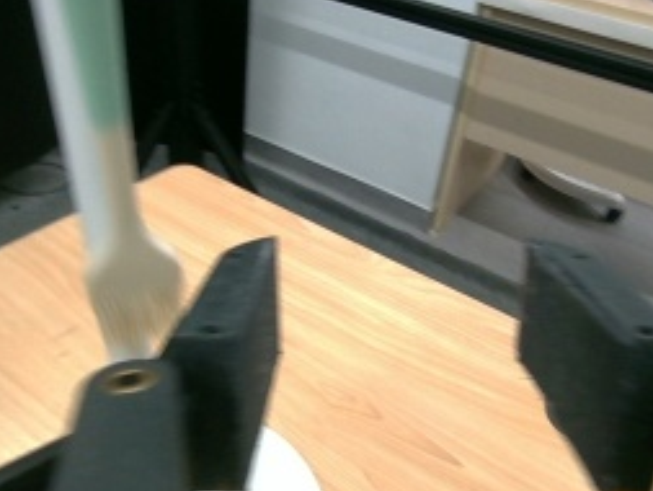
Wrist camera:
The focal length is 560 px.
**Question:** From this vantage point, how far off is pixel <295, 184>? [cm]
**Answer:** 183.6 cm.

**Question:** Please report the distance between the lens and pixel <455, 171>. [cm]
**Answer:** 160.2 cm.

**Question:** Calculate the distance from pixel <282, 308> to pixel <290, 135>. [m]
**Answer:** 1.369 m.

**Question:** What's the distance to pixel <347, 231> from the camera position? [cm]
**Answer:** 165.2 cm.

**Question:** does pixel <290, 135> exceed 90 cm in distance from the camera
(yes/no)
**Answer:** Yes.

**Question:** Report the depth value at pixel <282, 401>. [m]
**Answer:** 0.460 m.

